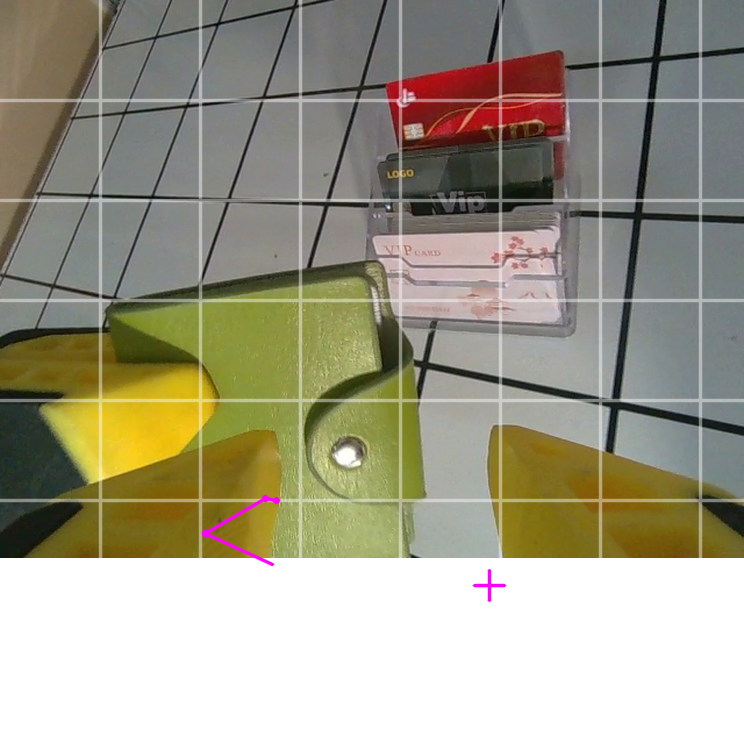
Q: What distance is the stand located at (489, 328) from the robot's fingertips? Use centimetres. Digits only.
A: 17.7
